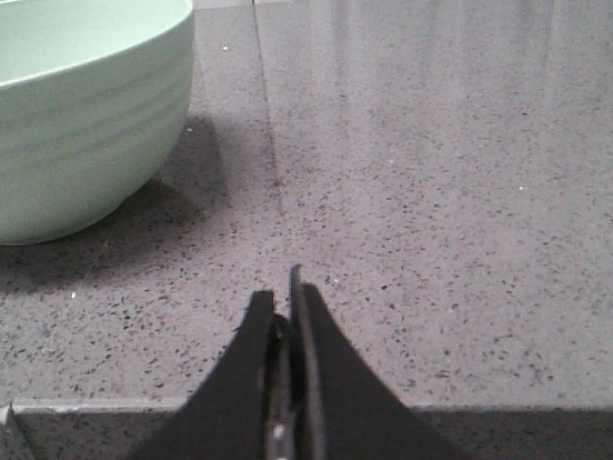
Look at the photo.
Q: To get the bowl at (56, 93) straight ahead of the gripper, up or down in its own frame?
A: It's up in the gripper's frame.
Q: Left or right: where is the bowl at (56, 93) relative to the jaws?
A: Left for the bowl at (56, 93).
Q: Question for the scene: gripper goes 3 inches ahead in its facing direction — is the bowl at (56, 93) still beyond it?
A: Yes.
